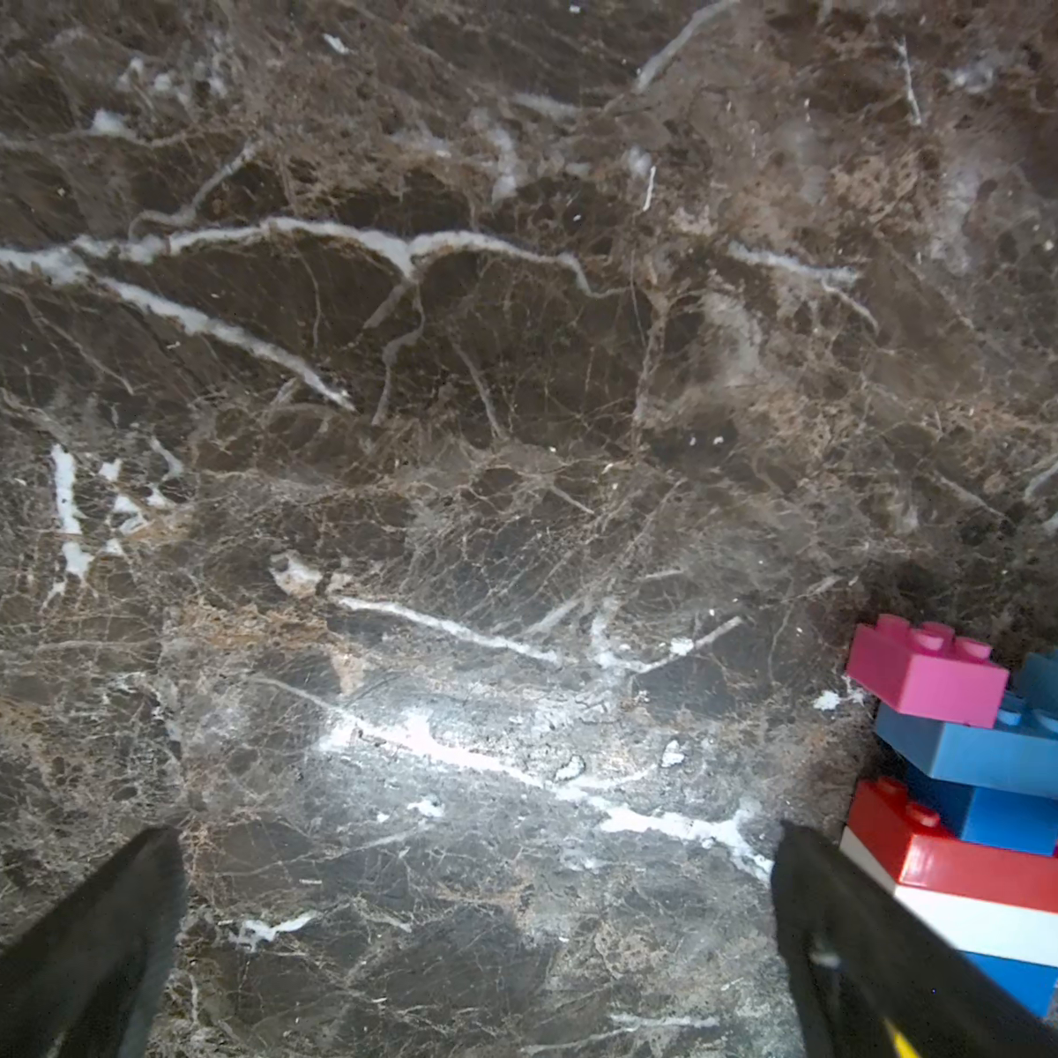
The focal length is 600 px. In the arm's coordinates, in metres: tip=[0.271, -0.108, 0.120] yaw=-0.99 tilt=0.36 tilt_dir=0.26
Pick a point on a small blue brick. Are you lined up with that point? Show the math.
Small blue brick: at (1025, 755)
Spot straight below the gripper: (437, 643)
Error right in the image: about 0.182 m
Error up in the image: about -0.027 m
Image right, in the arm's axes = (cos(yaw), sin(yaw)) = (cos(-0.99), sin(-0.99)) = (0.549, -0.836)
Image up, in the arm's axes = (-sin(yaw), cos(yaw)) = (0.836, 0.549)
Move = error right * image right + error up * image up = 0.182 * (0.549, -0.836) + (-0.027) * (0.836, 0.549) = (0.077, -0.167) m
New position = tip + move = (0.271, -0.108) + (0.077, -0.167) = (0.348, -0.275) m
Distance to move = sqrt(0.077^2 + (-0.167)^2) = 0.184 m
Lined up (within 0.02 m)? 0.184 >= 0.02, so no
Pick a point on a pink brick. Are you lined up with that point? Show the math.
Pink brick: at (926, 670)
Spot straight below the gripper: (437, 643)
Error right in the image: about 0.154 m
Error up in the image: about -0.003 m
Image right, in the arm's axes = (cos(yaw), sin(yaw)) = (cos(-0.99), sin(-0.99)) = (0.549, -0.836)
Image up, in the arm's axes = (-sin(yaw), cos(yaw)) = (0.836, 0.549)
Move = error right * image right + error up * image up = 0.154 * (0.549, -0.836) + (-0.003) * (0.836, 0.549) = (0.082, -0.130) m
New position = tip + move = (0.271, -0.108) + (0.082, -0.130) = (0.353, -0.238) m
Distance to move = sqrt(0.082^2 + (-0.130)^2) = 0.154 m
Lined up (within 0.02 m)? 0.154 >= 0.02, so no
